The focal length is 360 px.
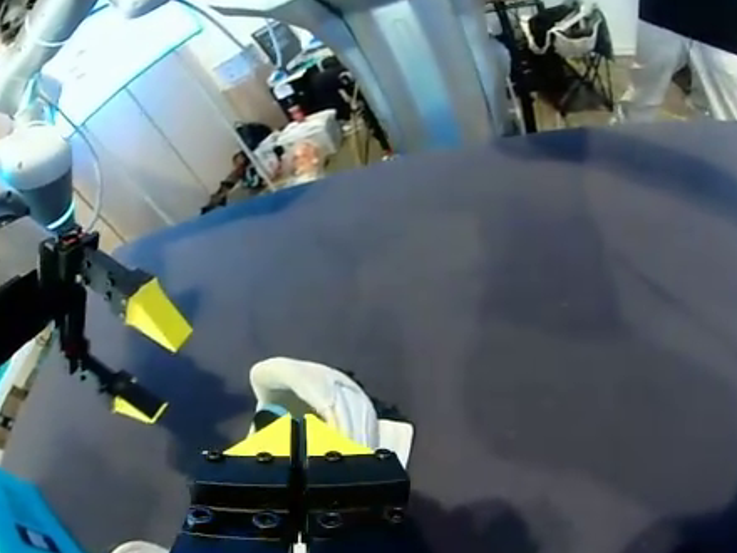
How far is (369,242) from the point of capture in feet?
1.360

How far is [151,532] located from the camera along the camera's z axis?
24.1cm

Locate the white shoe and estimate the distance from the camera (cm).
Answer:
[320, 389], 18.2 cm

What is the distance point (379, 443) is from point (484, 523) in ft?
0.317

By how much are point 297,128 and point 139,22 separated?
1.340m

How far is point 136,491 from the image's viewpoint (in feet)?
0.923

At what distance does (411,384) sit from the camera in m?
0.280

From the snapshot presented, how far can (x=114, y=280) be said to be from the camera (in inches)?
6.42

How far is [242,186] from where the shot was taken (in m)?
2.627

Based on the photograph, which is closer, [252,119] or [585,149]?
[585,149]

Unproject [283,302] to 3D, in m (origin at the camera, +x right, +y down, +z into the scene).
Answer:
(-0.098, 0.030, 0.404)

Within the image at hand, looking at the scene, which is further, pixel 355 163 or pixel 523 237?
pixel 355 163

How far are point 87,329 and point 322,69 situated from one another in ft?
7.657

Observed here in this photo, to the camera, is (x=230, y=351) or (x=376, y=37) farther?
(x=376, y=37)

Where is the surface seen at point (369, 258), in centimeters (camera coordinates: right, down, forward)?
(0.1, -2.0, 39.6)

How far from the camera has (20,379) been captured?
92.2 centimetres

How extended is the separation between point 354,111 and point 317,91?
1.000ft

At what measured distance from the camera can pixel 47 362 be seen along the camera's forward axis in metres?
0.584
